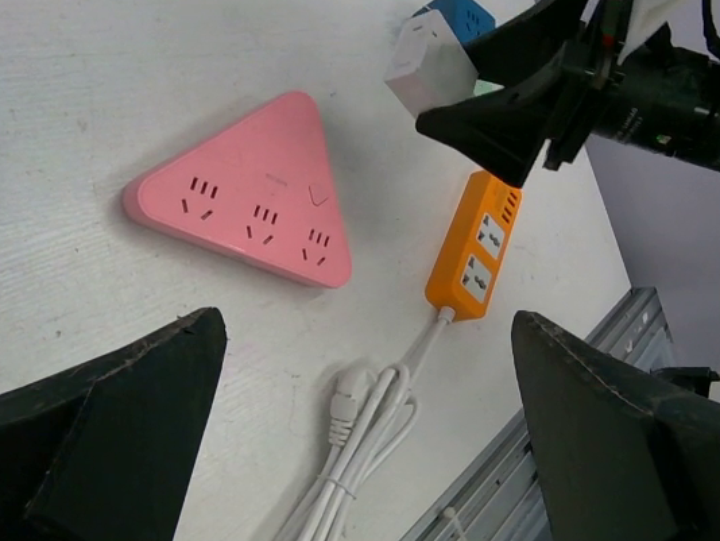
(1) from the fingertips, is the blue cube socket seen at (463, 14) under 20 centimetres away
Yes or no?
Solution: No
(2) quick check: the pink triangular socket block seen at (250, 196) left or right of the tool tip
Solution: Left
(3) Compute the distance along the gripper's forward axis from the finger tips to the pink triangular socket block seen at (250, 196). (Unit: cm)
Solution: 15.6 centimetres
